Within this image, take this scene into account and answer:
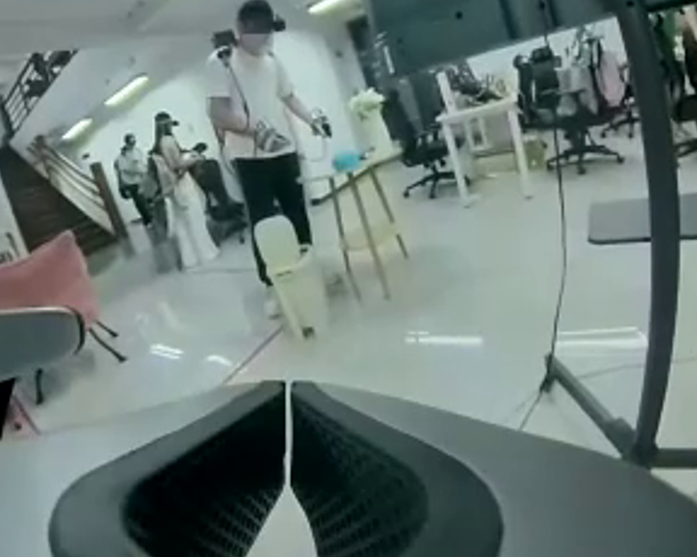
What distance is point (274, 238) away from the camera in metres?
1.616

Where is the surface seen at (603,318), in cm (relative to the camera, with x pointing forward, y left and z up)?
(134.1, -98.7, -18.6)

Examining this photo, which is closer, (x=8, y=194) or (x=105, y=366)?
(x=105, y=366)

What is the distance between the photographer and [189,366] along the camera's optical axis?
183.0 centimetres

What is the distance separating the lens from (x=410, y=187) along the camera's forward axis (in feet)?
12.396

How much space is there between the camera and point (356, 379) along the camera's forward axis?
146.3 centimetres

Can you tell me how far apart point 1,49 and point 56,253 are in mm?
2424

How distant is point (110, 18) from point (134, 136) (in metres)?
1.529

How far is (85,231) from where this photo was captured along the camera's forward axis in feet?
14.645

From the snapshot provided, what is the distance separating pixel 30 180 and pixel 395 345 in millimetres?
5256

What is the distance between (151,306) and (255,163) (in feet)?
5.542

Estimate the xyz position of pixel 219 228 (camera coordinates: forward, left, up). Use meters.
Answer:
(4.104, 1.512, 0.553)

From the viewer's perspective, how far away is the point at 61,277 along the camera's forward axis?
5.536 ft

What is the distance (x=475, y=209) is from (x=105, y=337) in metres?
2.977

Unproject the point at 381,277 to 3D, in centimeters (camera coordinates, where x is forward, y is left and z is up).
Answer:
(197.2, -17.3, 0.4)

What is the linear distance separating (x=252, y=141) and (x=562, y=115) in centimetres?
261.1

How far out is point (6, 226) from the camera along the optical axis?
358.7 cm

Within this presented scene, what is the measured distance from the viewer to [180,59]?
3841mm

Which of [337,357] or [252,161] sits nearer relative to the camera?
[337,357]

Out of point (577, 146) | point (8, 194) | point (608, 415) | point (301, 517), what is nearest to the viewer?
point (608, 415)

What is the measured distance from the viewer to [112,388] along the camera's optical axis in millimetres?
1756

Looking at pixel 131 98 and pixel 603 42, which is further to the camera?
pixel 131 98

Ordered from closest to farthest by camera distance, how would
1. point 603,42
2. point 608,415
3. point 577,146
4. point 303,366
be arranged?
point 608,415 → point 303,366 → point 603,42 → point 577,146
